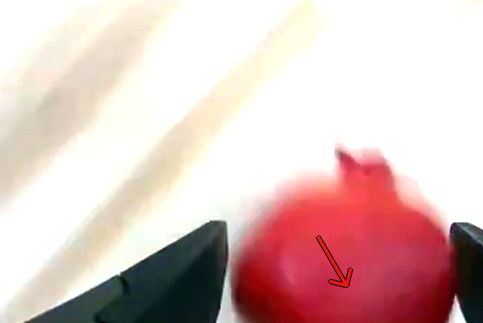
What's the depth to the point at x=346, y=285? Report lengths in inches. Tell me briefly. The point at x=346, y=285 is at a depth of 3.1 inches.
